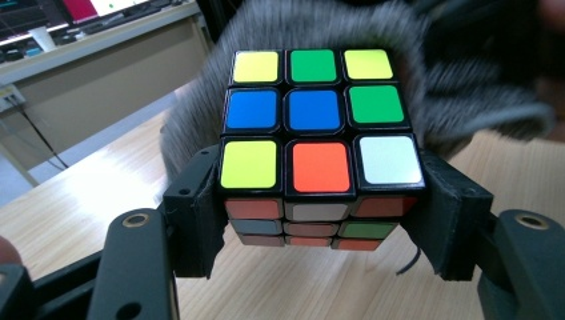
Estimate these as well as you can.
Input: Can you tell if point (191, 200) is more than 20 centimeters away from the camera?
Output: No
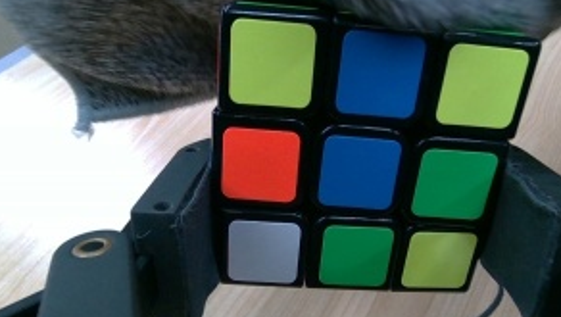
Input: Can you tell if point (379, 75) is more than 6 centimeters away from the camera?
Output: Yes
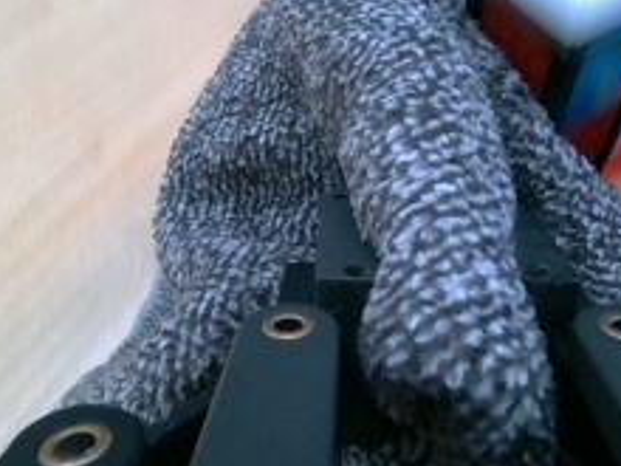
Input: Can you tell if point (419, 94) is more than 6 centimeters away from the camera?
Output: Yes
